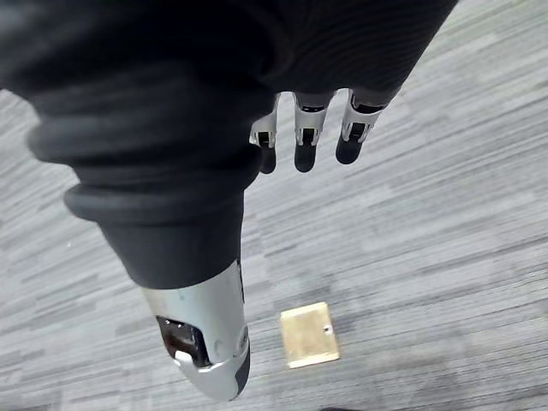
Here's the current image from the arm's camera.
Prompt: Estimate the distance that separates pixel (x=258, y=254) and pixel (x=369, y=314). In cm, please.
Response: The real-world distance between pixel (x=258, y=254) and pixel (x=369, y=314) is approximately 27.8 centimeters.

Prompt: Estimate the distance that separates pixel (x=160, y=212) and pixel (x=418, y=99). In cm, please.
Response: The real-world distance between pixel (x=160, y=212) and pixel (x=418, y=99) is approximately 75.0 centimeters.

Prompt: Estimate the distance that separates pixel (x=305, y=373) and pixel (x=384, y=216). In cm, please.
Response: The real-world distance between pixel (x=305, y=373) and pixel (x=384, y=216) is approximately 35.7 centimeters.

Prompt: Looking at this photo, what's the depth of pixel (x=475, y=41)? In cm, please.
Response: Measured from the camera, pixel (x=475, y=41) is 62.3 centimeters away.

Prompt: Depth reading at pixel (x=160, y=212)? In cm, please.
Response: The photo places pixel (x=160, y=212) at a depth of 5.1 centimeters.

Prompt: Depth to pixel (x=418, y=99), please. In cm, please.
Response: The estimated depth of pixel (x=418, y=99) from the camera is 62.9 centimeters.

